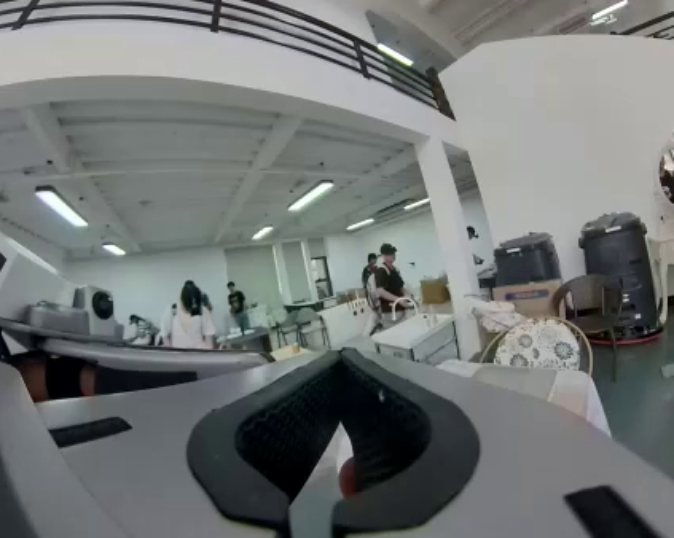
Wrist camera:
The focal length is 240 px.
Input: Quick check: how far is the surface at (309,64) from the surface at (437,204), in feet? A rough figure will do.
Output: about 6 feet
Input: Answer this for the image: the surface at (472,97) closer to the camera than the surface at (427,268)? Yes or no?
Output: yes
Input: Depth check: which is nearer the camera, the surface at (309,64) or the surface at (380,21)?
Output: the surface at (309,64)
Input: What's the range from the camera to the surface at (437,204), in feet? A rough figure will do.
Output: about 8 feet
